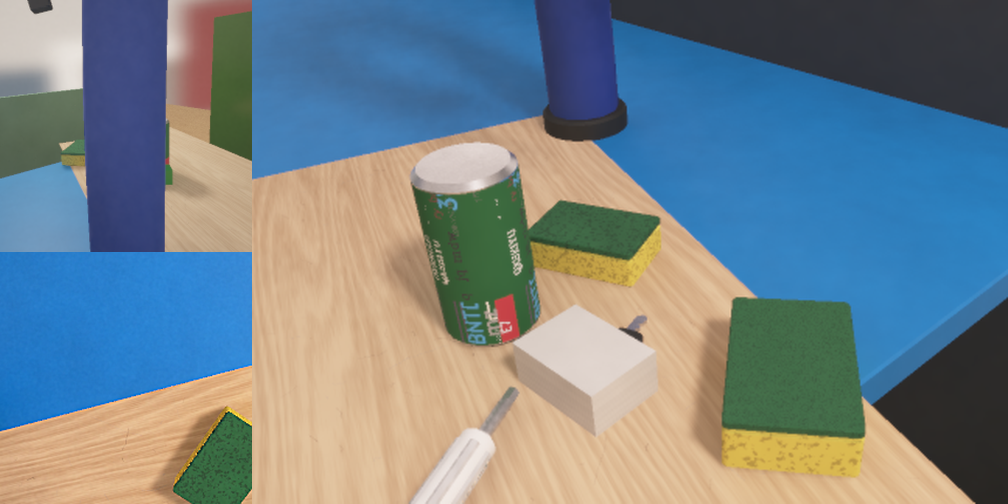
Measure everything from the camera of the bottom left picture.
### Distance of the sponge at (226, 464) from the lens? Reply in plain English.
Estimated at 30.3 cm.

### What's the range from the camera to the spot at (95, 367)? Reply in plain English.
Looks like 34.8 cm.

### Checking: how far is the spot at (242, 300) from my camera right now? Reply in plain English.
Around 31.3 cm.

